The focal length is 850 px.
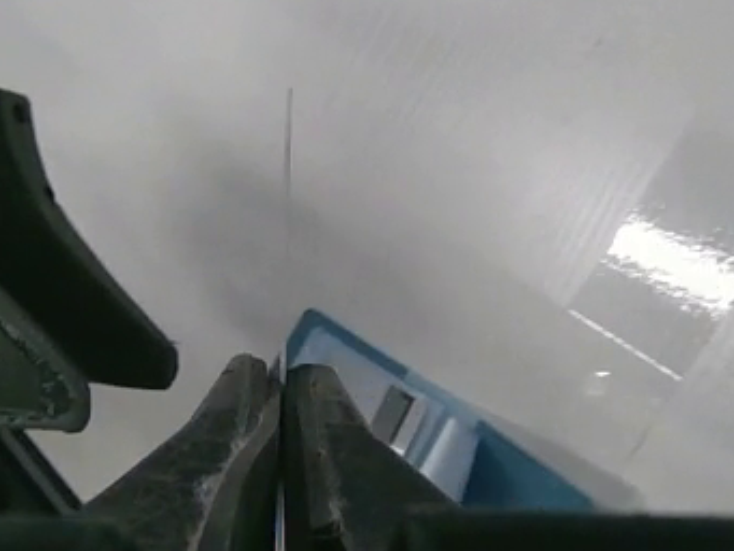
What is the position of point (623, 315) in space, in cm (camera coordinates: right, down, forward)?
(9.4, 1.5, 31.8)

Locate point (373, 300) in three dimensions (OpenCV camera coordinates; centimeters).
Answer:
(0.3, 1.1, 36.4)

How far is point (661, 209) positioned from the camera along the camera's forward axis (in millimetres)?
319

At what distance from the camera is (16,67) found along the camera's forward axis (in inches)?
20.05

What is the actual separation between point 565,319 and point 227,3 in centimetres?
24.5

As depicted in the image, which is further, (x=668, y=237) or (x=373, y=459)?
(x=668, y=237)

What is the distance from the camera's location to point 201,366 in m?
0.400

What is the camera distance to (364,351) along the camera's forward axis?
1.184 ft

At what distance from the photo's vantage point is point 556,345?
32.7 centimetres

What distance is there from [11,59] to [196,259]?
21.5cm

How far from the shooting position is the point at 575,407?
31.9 cm

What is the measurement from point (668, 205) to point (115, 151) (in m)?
0.285

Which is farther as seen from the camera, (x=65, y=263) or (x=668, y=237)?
(x=668, y=237)

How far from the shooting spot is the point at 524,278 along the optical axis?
33.8 centimetres

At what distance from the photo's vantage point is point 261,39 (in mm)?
422

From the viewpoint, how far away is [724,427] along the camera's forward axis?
11.68 inches

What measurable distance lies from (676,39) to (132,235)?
0.272 metres

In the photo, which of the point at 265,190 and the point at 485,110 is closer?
the point at 485,110

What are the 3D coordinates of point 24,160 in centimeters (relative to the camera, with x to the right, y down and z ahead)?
(-11.4, -3.8, 27.2)

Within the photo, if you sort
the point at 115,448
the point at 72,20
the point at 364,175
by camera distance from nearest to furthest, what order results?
the point at 364,175, the point at 115,448, the point at 72,20

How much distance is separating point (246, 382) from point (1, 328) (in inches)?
4.38

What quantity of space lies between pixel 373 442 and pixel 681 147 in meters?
0.256

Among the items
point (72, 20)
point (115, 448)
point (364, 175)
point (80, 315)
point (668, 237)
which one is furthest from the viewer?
point (72, 20)
